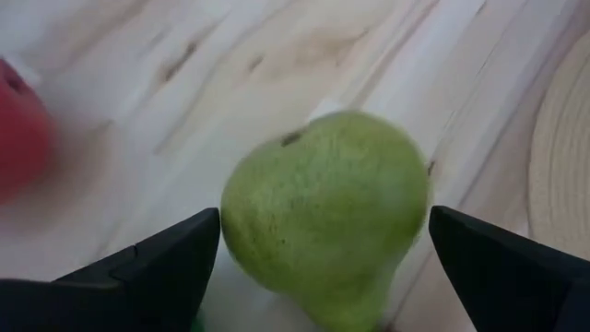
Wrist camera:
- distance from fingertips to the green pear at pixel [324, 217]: 1.3 cm
